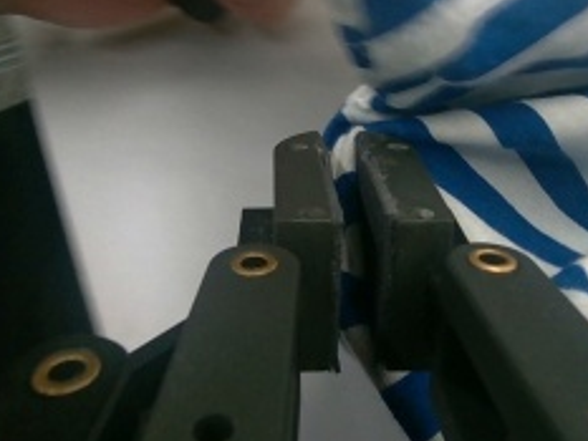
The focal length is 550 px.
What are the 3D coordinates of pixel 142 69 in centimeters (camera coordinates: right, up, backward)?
(-5.5, 5.5, -19.6)

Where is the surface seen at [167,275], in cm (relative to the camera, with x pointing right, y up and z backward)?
(-3.4, -1.5, -15.1)

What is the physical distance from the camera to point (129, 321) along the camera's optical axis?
0.14 metres

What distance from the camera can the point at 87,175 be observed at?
172mm

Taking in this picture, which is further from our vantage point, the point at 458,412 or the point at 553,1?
the point at 553,1

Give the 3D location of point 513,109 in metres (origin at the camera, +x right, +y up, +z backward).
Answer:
(0.050, 0.025, -0.123)

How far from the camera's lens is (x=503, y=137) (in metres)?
0.12

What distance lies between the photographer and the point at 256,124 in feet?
0.59

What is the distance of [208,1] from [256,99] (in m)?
0.04

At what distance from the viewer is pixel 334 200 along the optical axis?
3.52 inches

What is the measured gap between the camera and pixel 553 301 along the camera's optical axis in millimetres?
67

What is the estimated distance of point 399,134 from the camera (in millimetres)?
119

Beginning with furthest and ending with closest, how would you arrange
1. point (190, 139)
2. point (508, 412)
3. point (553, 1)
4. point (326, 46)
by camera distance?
point (326, 46)
point (190, 139)
point (553, 1)
point (508, 412)

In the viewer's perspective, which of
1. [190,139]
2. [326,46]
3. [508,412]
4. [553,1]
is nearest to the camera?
[508,412]

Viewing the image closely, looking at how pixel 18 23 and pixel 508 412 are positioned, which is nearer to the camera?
pixel 508 412

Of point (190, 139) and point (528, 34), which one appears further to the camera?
point (190, 139)

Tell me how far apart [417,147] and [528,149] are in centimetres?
2.4

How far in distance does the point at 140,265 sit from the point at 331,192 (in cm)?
8.0

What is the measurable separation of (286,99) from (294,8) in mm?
52

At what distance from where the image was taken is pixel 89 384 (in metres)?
0.06

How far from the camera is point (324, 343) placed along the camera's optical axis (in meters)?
0.09

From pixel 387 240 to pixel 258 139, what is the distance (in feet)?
0.35

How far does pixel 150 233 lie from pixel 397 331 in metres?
0.09
